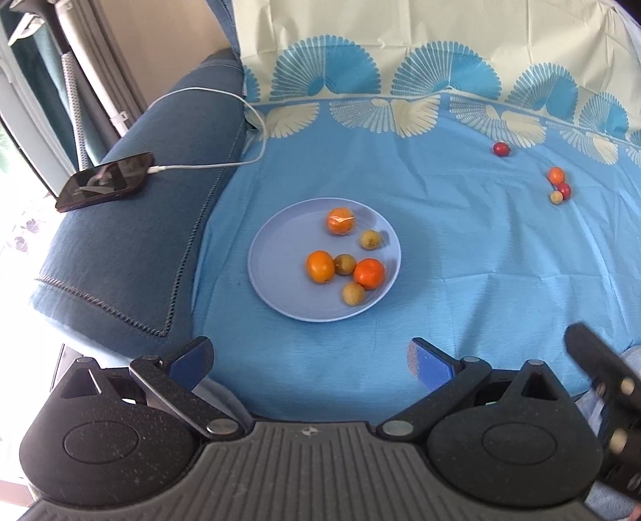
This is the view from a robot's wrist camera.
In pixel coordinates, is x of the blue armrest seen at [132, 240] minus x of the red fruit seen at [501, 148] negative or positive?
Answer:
Negative.
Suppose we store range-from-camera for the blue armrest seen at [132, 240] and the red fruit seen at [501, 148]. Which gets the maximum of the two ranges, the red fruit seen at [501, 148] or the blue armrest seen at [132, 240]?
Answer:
The red fruit.
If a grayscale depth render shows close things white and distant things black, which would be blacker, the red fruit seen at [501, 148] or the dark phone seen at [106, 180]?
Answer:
The red fruit.
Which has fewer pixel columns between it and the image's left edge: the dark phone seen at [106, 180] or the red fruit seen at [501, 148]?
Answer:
The dark phone.
